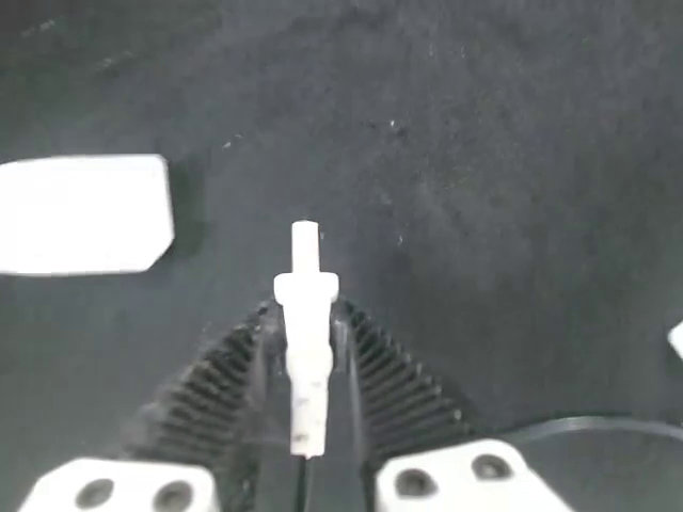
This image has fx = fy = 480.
Q: how far past the surface at (90, 318) is the surface at (582, 484), depth-wise
Report lengths in cm. A rough figure will do. Return JSON.
A: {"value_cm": 4}
